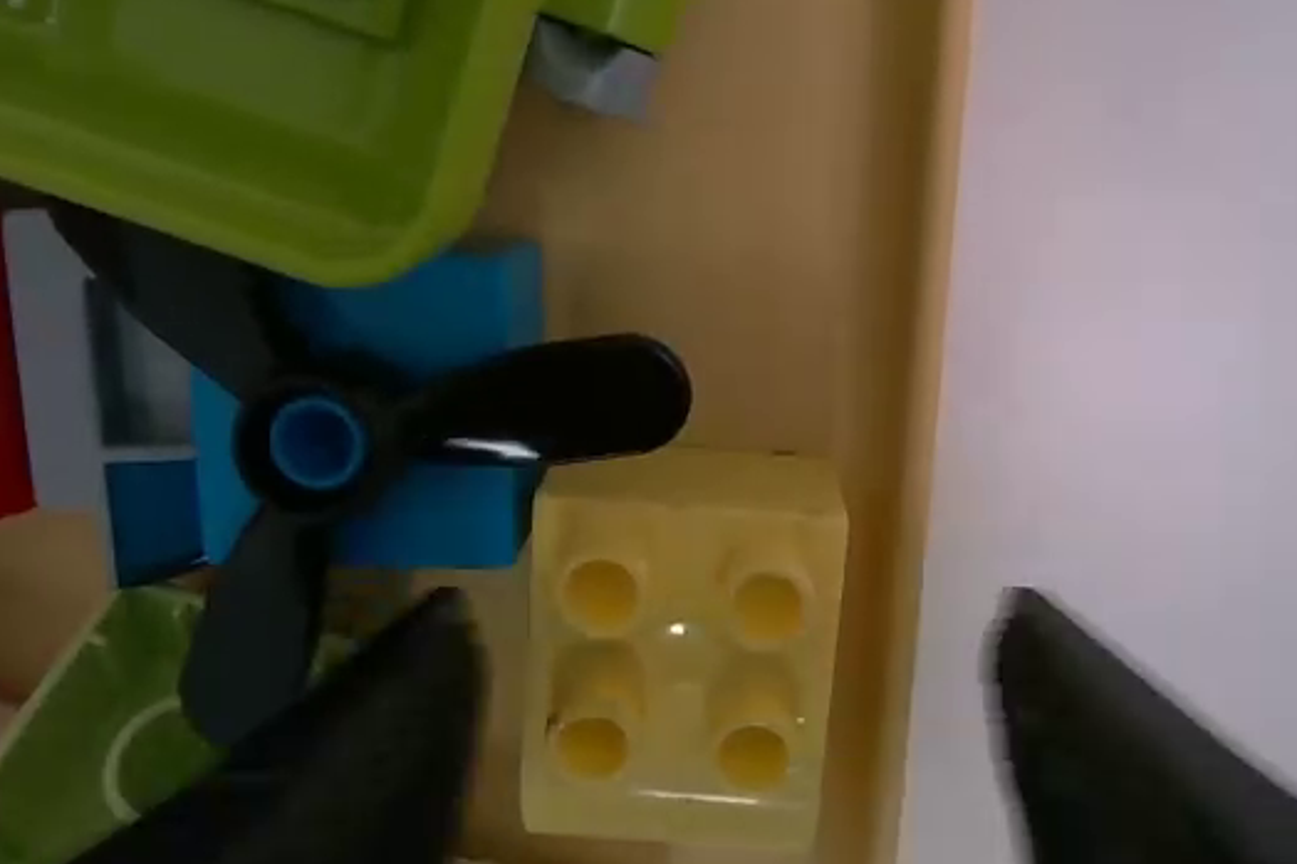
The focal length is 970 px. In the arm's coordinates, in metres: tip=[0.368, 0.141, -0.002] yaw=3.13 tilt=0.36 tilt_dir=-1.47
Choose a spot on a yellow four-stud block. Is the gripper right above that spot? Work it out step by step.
Yellow four-stud block: pixel (686, 652)
Spot straight below the gripper: (732, 632)
Offset right in the picture ≈ -0.004 m
Offset up in the picture ≈ -0.003 m
Picture right, in the arm's axes = (cos(yaw), sin(yaw)) = (cos(3.13), sin(3.13)) = (-1.000, 0.012)
Picture up, in the arm's axes = (-sin(yaw), cos(yaw)) = (-0.012, -1.000)
Move = offset right · picture right + offset up · picture up = -0.004 · (-1.000, 0.012) + (-0.003) · (-0.012, -1.000) = (0.004, 0.003) m
Goal = tip + move = (0.368, 0.141) + (0.004, 0.003) = (0.372, 0.144) m
Length of the move = √(0.004² + 0.003²) = 0.005 m
Lined up (within 0.02 m)? 0.005 < 0.02, so yes
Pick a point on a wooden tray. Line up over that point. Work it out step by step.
Wooden tray: pixel (954, 60)
Spot straight below the gripper: (732, 632)
Offset right in the picture ≈ 0.024 m
Offset up in the picture ≈ 0.058 m
Picture right, in the arm's axes = (cos(yaw), sin(yaw)) = (cos(3.13), sin(3.13)) = (-1.000, 0.012)
Picture up, in the arm's axes = (-sin(yaw), cos(yaw)) = (-0.012, -1.000)
Move = offset right · picture right + offset up · picture up = 0.024 · (-1.000, 0.012) + 0.058 · (-0.012, -1.000) = (-0.025, -0.058) m
Goal = tip + move = (0.368, 0.141) + (-0.025, -0.058) = (0.343, 0.083) m
Length of the move = √((-0.025)² + (-0.058)²) = 0.063 m
Lined up to begin with (within 0.02 m)? 0.063 ≥ 0.02, so no
